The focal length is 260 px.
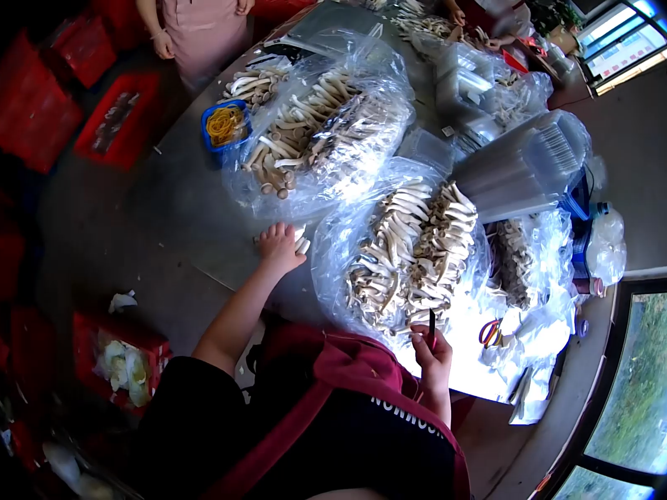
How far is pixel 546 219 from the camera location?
1.933 feet

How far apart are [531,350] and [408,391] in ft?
1.931

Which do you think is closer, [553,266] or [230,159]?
[230,159]

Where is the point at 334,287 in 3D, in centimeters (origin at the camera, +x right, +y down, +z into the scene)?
(0.3, 8.5, 58.4)

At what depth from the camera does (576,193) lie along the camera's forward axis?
2.444ft

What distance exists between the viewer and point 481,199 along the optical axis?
0.644 metres

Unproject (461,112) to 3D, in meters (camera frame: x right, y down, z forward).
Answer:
(0.402, -0.440, 0.658)

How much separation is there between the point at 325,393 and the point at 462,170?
0.672m

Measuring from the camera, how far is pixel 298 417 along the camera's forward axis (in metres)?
0.181

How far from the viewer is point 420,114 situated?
2.475ft

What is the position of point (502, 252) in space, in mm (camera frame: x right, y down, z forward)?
(544, 9, 697)

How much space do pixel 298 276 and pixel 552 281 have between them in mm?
796

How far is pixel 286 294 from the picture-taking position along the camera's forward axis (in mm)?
608

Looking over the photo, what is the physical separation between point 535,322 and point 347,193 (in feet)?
2.793

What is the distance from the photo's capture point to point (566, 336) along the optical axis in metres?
0.652

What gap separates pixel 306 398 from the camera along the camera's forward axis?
0.201 metres

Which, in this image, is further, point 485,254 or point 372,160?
point 485,254

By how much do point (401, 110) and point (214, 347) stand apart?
658 millimetres

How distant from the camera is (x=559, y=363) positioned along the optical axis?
76.1 centimetres

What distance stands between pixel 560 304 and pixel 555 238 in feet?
1.236
